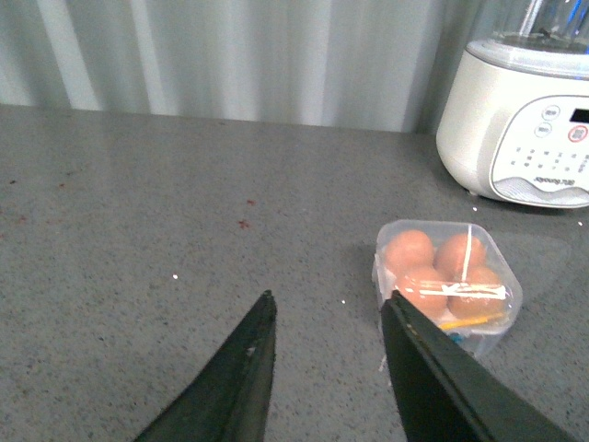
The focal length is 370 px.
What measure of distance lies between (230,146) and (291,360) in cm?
41.7

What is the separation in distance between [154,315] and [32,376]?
89 millimetres

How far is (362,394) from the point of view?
258mm

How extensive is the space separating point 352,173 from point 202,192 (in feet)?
0.723

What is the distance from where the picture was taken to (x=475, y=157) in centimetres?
45.8

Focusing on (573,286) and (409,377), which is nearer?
(409,377)

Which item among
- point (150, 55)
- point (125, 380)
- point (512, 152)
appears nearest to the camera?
point (125, 380)

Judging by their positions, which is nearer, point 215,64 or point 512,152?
point 512,152

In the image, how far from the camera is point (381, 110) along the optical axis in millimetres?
682

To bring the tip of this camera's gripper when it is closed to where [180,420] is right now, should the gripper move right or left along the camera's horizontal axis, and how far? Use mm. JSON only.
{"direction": "left", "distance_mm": 27}

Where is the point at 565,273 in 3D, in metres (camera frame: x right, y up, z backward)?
(0.286, -0.050, -0.383)

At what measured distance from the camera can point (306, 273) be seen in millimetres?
359

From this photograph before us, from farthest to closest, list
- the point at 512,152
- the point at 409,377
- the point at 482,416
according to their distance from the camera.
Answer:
the point at 512,152 > the point at 409,377 > the point at 482,416

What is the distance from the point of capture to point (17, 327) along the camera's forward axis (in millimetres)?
289

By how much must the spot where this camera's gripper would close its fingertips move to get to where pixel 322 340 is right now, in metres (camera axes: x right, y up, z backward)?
(0.014, -0.070, -0.193)

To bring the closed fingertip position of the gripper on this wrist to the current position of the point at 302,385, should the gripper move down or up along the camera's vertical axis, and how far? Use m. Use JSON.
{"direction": "down", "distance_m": 0.092}

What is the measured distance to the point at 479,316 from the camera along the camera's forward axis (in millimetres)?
264

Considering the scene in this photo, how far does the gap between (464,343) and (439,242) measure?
8.4cm

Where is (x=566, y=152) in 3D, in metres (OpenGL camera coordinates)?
(0.310, 0.084, -0.413)

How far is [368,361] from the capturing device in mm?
280

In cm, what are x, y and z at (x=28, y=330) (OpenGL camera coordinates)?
(-21.0, -8.2, -28.7)

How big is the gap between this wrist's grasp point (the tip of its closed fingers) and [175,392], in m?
0.198

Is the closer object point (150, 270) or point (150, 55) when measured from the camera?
point (150, 270)

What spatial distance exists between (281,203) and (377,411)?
0.901 ft

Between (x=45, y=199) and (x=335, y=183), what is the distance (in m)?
0.369

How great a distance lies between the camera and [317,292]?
33.8 cm

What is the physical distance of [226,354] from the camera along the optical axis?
0.073 meters
